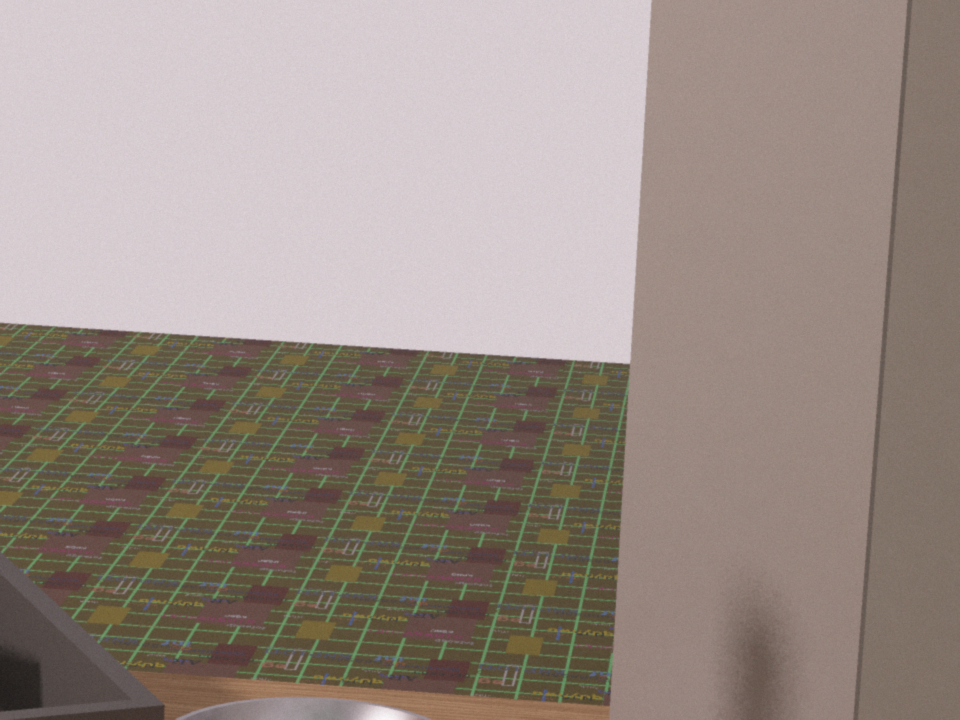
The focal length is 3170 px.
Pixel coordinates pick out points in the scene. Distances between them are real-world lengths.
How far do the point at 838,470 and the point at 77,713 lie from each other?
38.2cm

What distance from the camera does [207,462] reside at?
506.8cm

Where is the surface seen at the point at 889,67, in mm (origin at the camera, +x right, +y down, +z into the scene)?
(161, -115, 1248)

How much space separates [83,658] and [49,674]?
6.0 centimetres

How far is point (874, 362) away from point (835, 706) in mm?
148

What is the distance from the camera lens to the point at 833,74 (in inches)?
50.75

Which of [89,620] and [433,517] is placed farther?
[433,517]

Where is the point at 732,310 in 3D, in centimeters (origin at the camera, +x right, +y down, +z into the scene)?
(11.0, -2.2, 137.8)

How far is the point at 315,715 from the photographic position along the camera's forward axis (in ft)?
5.202

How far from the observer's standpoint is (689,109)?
1.408 metres

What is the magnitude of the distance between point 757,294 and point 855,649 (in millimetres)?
163

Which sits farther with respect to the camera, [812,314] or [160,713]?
[160,713]

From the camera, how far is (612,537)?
4737mm

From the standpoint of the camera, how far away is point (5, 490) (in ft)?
15.871

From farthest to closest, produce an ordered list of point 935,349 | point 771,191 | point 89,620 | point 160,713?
point 89,620, point 160,713, point 771,191, point 935,349

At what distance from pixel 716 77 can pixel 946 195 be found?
7.15 inches

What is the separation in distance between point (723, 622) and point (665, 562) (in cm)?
6.0

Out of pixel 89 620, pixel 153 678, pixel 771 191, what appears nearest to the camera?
pixel 771 191

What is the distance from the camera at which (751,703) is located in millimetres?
1376

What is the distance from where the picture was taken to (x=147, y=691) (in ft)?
4.874

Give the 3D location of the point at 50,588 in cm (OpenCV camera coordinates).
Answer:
(-58.7, 31.2, 433.7)

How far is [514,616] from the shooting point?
431.2 cm
